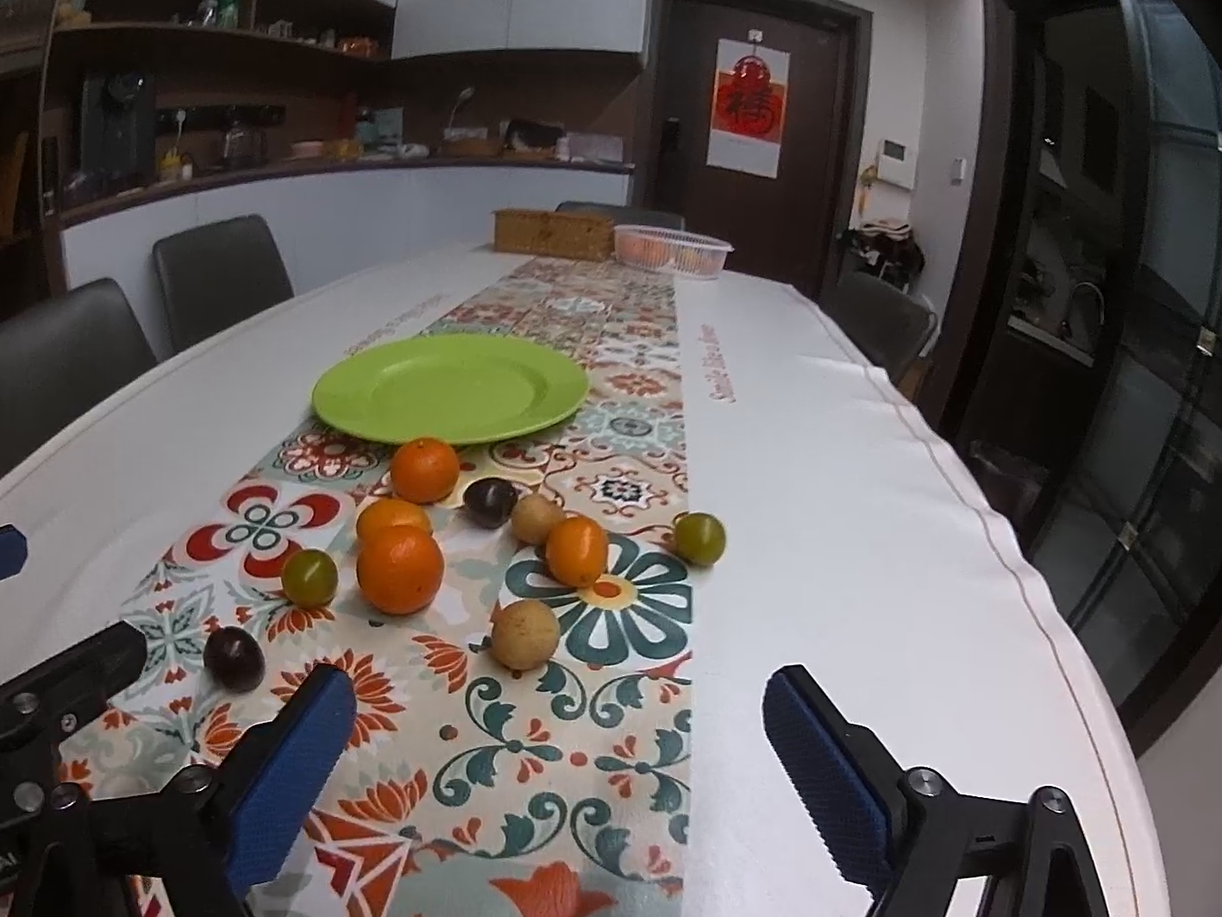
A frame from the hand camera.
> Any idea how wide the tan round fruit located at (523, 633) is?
about 2.7 centimetres
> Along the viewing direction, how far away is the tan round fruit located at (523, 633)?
about 20.4 centimetres
